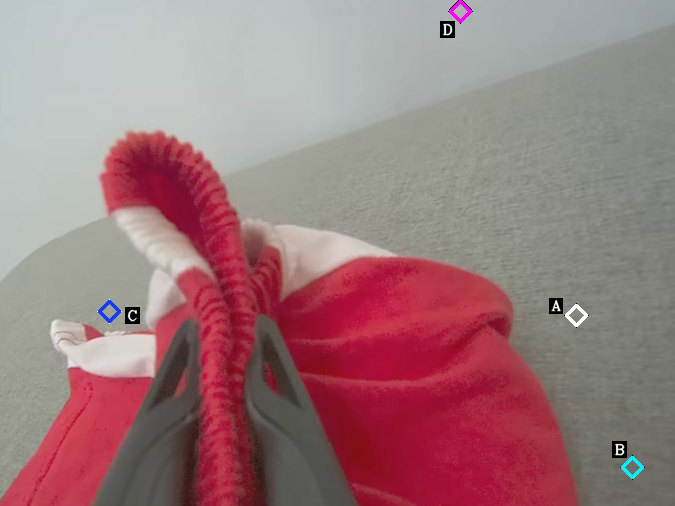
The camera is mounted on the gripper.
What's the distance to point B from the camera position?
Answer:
Approx. 0.135 meters.
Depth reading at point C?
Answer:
Approx. 0.330 meters.
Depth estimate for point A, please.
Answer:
Approx. 0.175 meters.
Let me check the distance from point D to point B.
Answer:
Approx. 0.422 meters.
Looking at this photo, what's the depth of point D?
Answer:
Approx. 0.471 meters.
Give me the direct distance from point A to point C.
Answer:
Approx. 0.281 meters.
